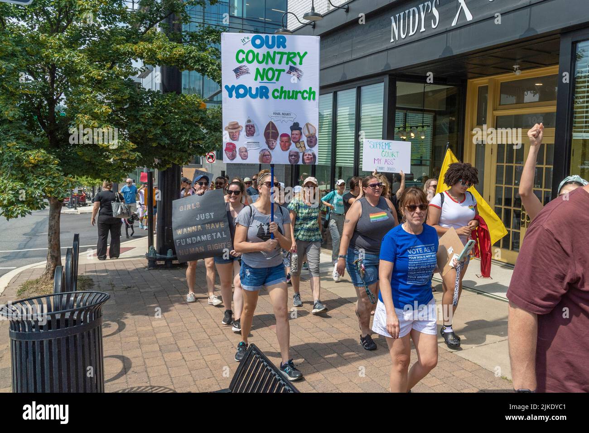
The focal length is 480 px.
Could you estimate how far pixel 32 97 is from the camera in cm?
720

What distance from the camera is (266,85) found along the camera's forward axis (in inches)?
188

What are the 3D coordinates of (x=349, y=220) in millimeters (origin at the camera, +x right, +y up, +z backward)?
(615, -41, -5391)

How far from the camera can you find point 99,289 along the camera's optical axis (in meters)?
8.21

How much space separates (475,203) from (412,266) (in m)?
2.56

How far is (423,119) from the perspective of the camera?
1038cm

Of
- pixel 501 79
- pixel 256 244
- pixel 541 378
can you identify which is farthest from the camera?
pixel 501 79

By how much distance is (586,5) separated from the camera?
6145 millimetres

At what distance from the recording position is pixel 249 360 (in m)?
2.88

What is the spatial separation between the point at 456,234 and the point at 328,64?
7966 millimetres

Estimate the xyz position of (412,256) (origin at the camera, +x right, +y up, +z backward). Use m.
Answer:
(0.91, -0.31, -3.67)

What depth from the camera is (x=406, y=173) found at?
28.5ft

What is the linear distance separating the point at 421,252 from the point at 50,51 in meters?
5.81

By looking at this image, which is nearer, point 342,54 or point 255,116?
point 255,116

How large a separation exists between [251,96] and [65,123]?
4002 mm

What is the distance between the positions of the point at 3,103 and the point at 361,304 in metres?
5.23

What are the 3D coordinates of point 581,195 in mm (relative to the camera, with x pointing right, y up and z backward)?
(1133, 84, -1888)

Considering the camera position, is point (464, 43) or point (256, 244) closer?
point (256, 244)

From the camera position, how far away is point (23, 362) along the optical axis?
3111 millimetres

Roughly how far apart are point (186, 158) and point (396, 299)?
541cm

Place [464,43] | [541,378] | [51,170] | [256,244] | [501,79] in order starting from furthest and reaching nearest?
[501,79]
[464,43]
[51,170]
[256,244]
[541,378]

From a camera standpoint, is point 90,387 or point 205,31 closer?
point 90,387

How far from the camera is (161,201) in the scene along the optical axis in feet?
32.2
